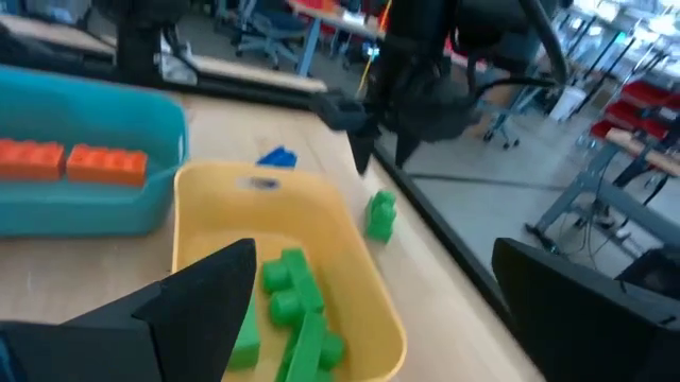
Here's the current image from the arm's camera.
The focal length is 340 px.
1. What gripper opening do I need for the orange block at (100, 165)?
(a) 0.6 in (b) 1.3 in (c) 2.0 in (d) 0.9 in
(b)
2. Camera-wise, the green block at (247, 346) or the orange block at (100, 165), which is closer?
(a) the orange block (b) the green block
(b)
